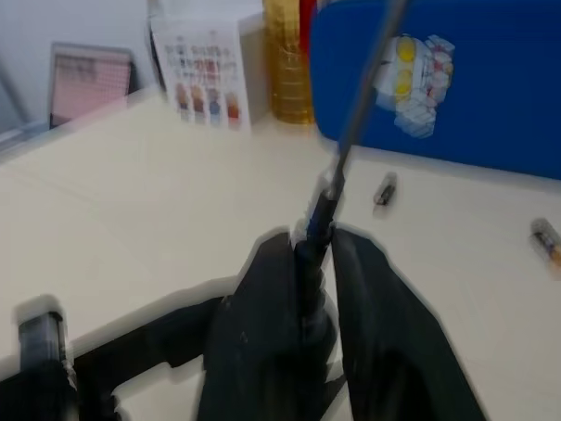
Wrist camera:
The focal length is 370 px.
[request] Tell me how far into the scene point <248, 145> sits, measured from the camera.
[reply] ~50.9 centimetres
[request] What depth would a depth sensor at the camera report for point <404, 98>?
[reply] ~41.5 centimetres
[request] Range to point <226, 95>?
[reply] ~54.5 centimetres
